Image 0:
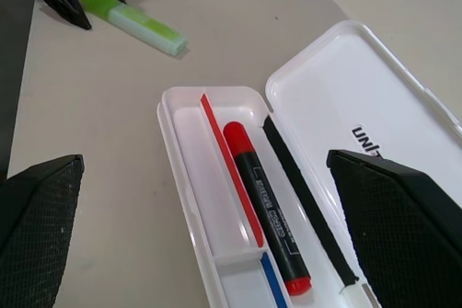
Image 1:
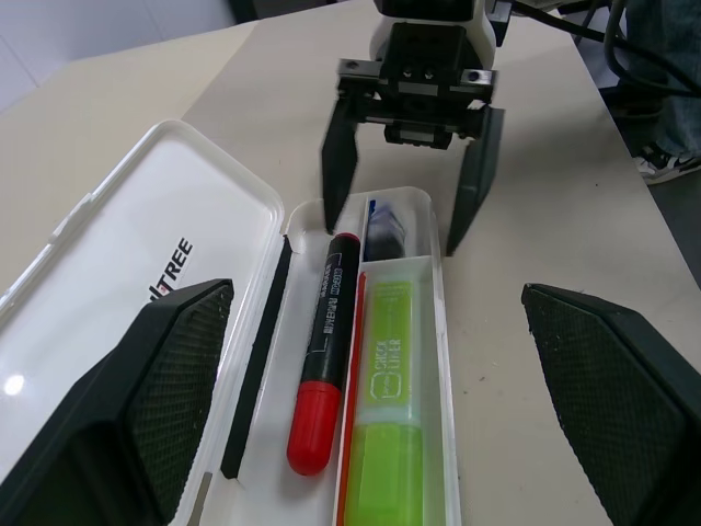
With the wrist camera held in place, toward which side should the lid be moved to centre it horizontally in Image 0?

Left

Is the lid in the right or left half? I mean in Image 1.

Left

